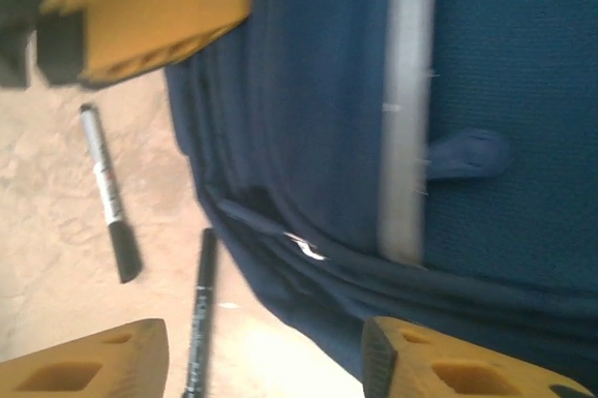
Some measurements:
> If the arm reached for the image centre instead of the black cap seen at (x=123, y=249), which way would it be off from the black cap seen at (x=123, y=249), right or left?
right
> For a grab at the centre of this view, which way would the grab be too far relative to the black pen seen at (x=196, y=328), right or left?
right
